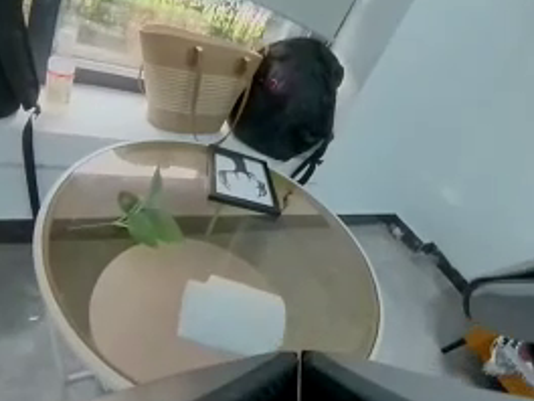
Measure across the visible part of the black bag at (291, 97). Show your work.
Physical span ≈ 29.2 cm
Edge pixels: (254, 77), (334, 120)
Apparent span = sqrt((334 - 254)^2 + (120 - 77)^2) = 91 px
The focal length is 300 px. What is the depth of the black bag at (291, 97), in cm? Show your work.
Depth = focal length * physical span / apparent span = 300 * 29.2 / 91 = 96.3 cm
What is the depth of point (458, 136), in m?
1.813
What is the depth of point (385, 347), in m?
1.217
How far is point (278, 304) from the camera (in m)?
0.433
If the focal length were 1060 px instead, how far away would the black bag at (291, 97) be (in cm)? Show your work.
Depth = focal length * physical span / apparent span = 1060 * 29.2 / 91 = 340.1 cm
